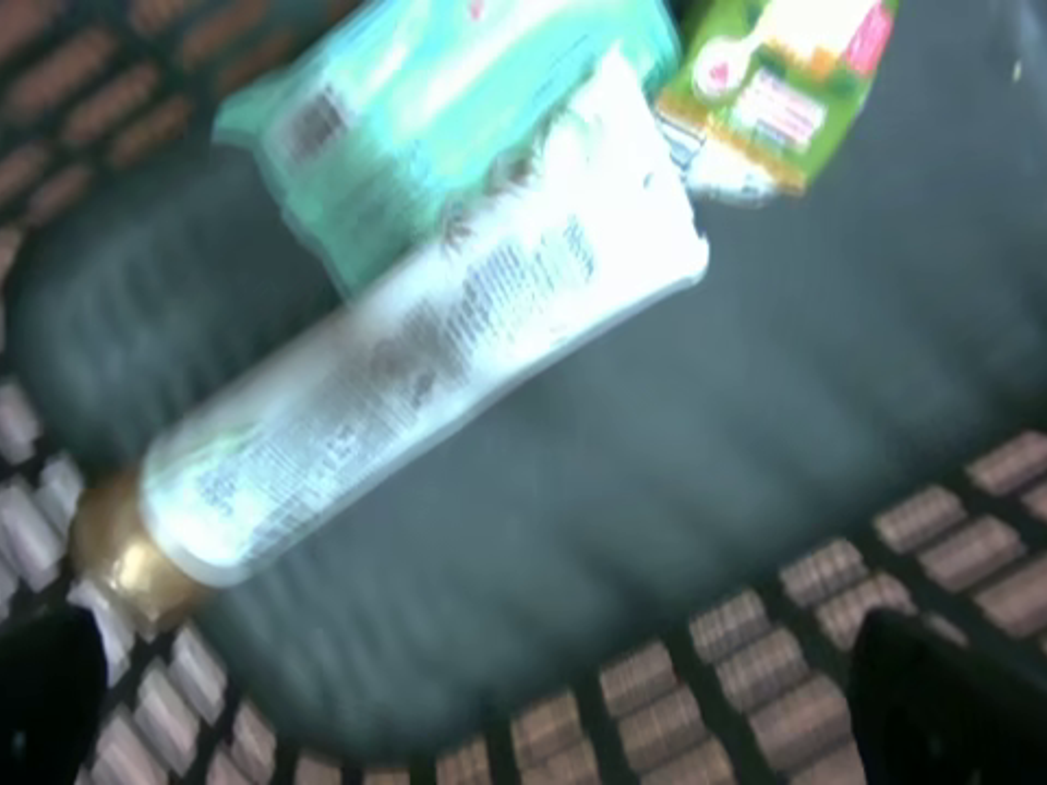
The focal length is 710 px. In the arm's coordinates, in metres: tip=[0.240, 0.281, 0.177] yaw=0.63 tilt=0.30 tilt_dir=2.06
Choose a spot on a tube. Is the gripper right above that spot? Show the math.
Tube: at (398, 371)
Spot straight below the gripper: (444, 434)
Error right in the image ≈ -0.014 m
Error up in the image ≈ 0.021 m
Image right, in the arm's axes = (cos(yaw), sin(yaw)) = (cos(0.63), sin(0.63)) = (0.808, 0.589)
Image up, in the arm's axes = (-sin(yaw), cos(yaw)) = (-0.589, 0.808)
Move = error right × image right + error up × image up = -0.014 × (0.808, 0.589) + 0.021 × (-0.589, 0.808) = (-0.024, 0.009) m
Goal = tip + move = (0.240, 0.281) + (-0.024, 0.009) = (0.216, 0.290) m
Length of the move = √((-0.024)² + 0.009²) = 0.026 m
Lined up (within 0.02 m)? 0.026 ≥ 0.02, so no
